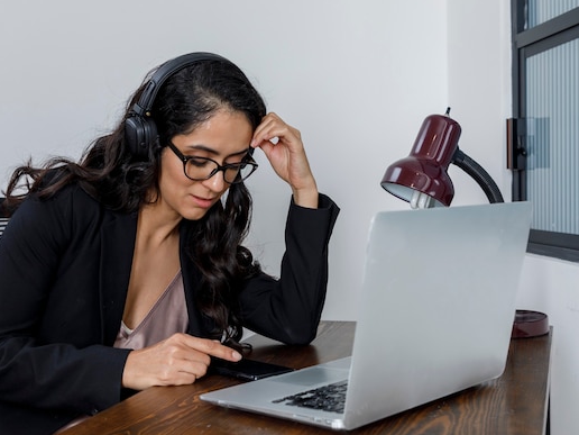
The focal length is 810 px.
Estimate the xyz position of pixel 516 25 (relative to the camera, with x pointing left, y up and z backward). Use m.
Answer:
(-0.55, 0.47, -1.98)

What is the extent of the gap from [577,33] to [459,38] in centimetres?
57

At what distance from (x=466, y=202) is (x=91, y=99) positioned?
1071 millimetres

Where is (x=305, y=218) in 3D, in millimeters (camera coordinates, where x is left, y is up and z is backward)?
(-31, -2, -1533)

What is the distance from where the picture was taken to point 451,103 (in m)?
2.31

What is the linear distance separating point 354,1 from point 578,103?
87 centimetres

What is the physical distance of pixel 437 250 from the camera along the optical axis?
2.80 feet

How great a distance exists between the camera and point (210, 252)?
5.21 ft

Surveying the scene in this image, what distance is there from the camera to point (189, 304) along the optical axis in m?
1.50

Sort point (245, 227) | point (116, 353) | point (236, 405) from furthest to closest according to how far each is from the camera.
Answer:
1. point (245, 227)
2. point (116, 353)
3. point (236, 405)

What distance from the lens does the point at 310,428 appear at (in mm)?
867

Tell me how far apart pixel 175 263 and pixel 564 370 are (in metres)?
0.81

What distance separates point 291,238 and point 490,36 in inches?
35.1

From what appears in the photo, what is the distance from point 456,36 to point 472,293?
4.86 ft

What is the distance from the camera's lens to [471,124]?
2.16m

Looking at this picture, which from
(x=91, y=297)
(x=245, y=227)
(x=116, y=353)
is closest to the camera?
(x=116, y=353)

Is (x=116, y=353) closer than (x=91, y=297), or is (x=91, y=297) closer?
(x=116, y=353)

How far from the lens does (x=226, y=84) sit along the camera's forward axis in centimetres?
147

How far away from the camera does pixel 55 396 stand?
1142 mm

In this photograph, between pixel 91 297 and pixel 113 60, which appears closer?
pixel 91 297

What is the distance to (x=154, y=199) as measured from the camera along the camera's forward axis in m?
1.53

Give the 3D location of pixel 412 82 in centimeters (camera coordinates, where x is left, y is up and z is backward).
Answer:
(-36, 39, -238)

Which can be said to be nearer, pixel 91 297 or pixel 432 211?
pixel 432 211
